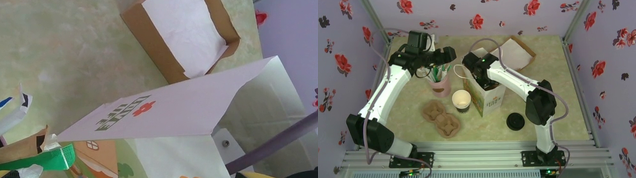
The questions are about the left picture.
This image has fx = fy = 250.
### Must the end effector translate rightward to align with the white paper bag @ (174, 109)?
Yes

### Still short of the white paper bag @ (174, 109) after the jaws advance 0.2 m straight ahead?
No

